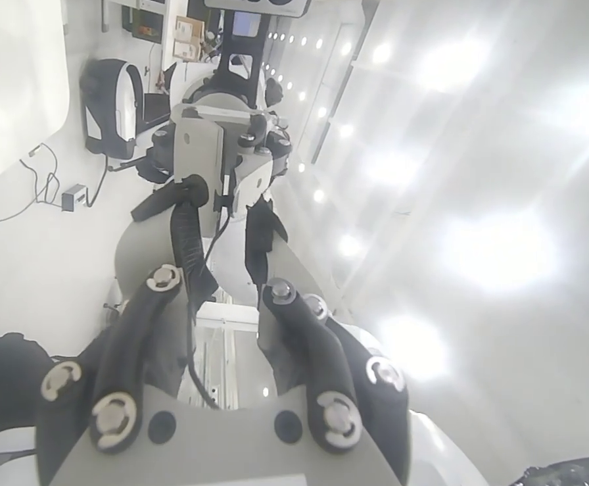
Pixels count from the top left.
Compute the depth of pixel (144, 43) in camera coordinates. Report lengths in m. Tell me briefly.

Depth: 2.66m.

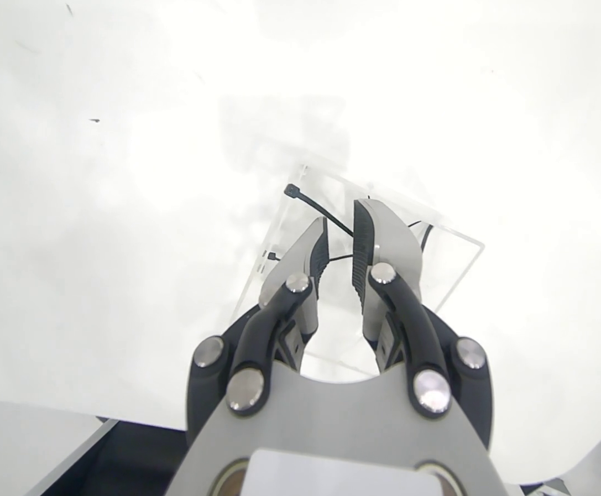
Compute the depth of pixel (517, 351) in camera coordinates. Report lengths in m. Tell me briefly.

Depth: 0.17m.

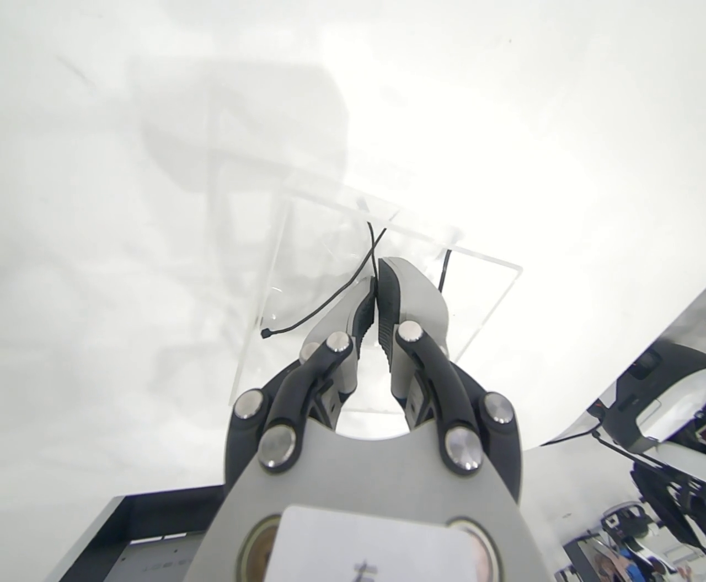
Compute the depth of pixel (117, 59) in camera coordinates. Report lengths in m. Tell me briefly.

Depth: 0.07m.

